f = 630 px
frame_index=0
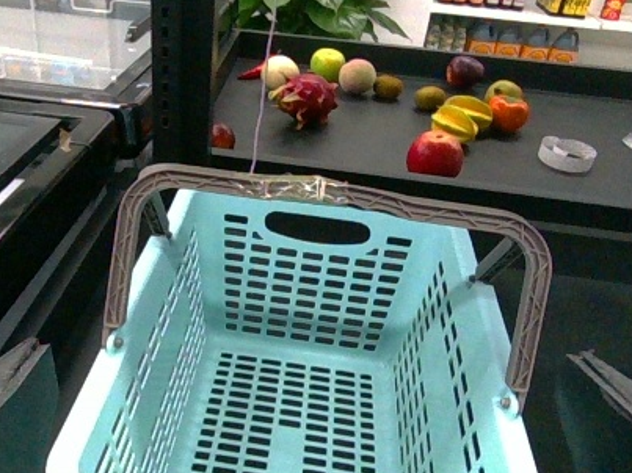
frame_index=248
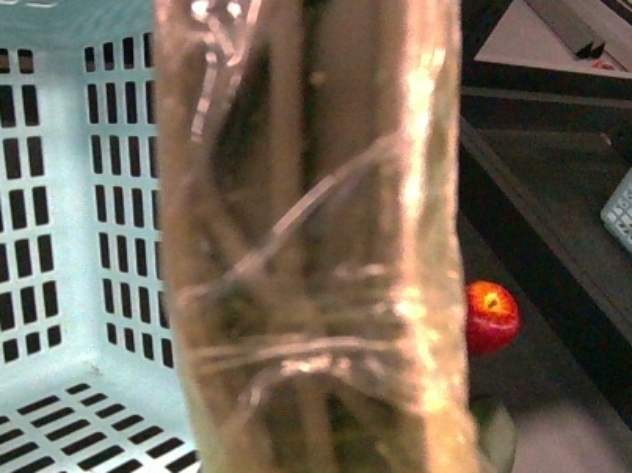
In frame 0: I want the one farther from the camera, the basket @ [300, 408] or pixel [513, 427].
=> The basket @ [300, 408].
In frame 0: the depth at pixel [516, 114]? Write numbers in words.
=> One hundred thirty-nine centimetres.
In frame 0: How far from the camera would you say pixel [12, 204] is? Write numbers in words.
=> Sixty-five centimetres.
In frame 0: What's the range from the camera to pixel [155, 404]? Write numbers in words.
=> Fifty-one centimetres.
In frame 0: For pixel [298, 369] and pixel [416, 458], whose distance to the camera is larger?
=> Pixel [298, 369].
